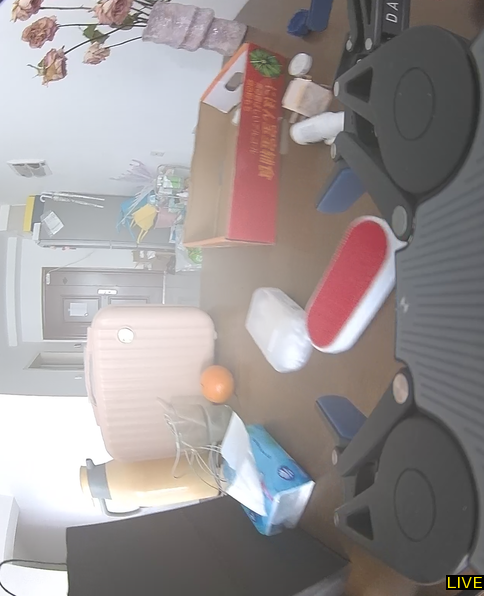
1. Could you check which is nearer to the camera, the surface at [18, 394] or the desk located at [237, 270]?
the desk located at [237, 270]
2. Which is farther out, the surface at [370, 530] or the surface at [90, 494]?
the surface at [90, 494]
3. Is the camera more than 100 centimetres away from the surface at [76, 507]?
yes
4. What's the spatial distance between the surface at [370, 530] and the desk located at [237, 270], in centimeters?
around 43.1 centimetres
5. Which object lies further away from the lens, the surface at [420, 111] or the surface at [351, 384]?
the surface at [351, 384]
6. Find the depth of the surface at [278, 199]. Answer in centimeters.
around 36.4 centimetres
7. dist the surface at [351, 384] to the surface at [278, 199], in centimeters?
around 24.8 centimetres
